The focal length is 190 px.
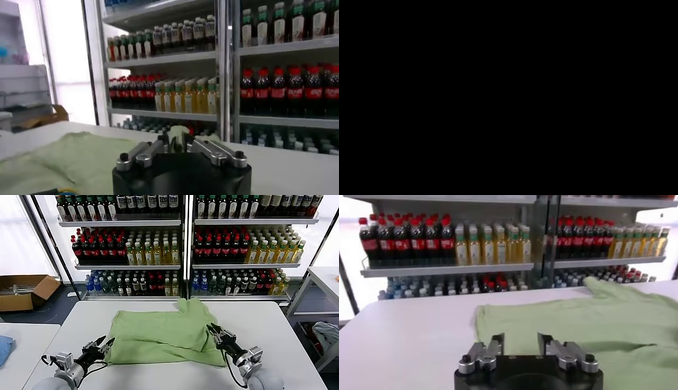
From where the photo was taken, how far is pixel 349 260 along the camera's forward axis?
136.2 centimetres

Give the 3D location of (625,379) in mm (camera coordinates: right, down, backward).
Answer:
(182, 133, -282)

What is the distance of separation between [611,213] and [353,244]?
6.350ft

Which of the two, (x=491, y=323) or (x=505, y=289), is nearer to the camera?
(x=491, y=323)

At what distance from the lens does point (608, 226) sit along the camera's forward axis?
1.14m

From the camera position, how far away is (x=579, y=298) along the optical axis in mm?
515

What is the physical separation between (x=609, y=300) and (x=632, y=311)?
63mm

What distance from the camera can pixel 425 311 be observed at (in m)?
0.45

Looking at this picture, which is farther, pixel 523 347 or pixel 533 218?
pixel 533 218

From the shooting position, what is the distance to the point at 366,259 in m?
0.94

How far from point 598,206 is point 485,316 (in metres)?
1.40

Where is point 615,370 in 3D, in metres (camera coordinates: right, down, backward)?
(0.174, 0.126, -0.297)

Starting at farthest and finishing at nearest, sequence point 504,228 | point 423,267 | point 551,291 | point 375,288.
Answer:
1. point 375,288
2. point 504,228
3. point 423,267
4. point 551,291

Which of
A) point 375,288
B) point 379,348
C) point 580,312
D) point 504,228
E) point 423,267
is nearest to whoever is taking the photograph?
point 379,348

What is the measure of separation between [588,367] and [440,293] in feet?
3.29

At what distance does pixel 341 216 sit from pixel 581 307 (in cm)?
159.8

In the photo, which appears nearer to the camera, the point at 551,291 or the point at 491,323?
the point at 491,323

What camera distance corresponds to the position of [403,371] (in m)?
0.29

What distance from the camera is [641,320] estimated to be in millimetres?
435

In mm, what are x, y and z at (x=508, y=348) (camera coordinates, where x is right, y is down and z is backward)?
(0, 102, -338)

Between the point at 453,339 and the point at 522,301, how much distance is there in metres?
0.21

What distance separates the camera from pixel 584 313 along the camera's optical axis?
1.483 ft

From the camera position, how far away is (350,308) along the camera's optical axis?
62.33 inches
